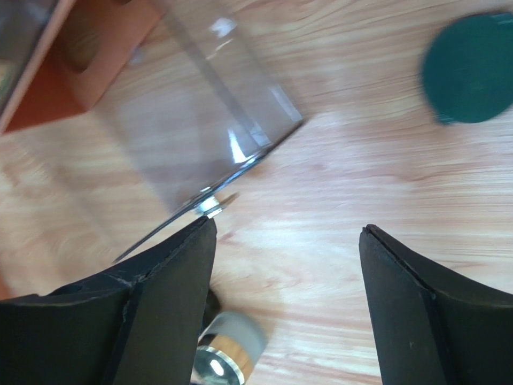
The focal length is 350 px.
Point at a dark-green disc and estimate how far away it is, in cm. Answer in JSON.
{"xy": [477, 66], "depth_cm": 17.1}
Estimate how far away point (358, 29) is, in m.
0.189
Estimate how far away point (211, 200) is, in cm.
28.2
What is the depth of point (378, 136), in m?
0.209
